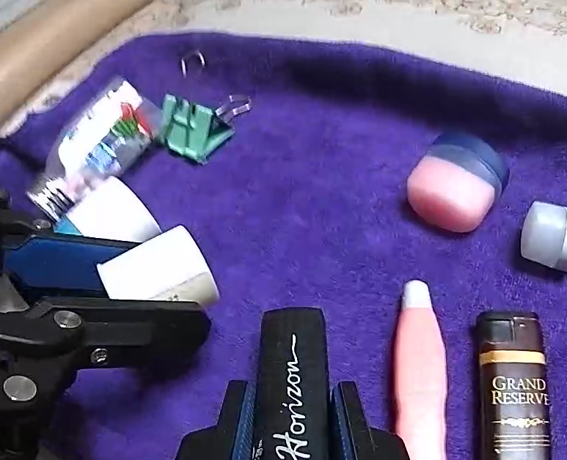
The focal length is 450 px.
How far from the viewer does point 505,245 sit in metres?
0.162

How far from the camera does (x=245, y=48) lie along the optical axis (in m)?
0.245

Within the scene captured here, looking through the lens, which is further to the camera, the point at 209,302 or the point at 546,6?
the point at 546,6

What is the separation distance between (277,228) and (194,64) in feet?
0.462

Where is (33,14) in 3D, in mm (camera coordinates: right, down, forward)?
(-275, -248, 406)

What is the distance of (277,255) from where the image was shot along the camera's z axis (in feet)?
0.586

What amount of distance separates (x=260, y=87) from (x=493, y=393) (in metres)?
0.199

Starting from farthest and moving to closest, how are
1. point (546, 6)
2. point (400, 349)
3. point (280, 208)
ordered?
point (546, 6)
point (280, 208)
point (400, 349)

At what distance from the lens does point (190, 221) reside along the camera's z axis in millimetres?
200

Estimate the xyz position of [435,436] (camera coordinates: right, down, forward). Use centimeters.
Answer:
(4.3, 5.8, 11.3)

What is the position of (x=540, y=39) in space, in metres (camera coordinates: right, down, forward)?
(0.184, -0.145, 0.270)

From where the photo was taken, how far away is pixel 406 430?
11.7cm

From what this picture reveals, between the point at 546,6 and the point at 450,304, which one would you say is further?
the point at 546,6

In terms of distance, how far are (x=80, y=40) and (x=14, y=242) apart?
0.345m

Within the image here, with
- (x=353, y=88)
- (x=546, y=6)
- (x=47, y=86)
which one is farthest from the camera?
(x=47, y=86)

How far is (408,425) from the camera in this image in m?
0.117

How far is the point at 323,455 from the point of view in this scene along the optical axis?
3.98 inches

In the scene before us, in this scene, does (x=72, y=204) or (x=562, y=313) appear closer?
(x=562, y=313)

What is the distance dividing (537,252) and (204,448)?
13.1 cm

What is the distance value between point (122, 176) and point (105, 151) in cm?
2.4

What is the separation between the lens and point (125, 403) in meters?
0.149

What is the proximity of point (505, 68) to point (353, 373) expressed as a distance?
8.64 inches

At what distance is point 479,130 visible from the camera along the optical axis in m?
0.193
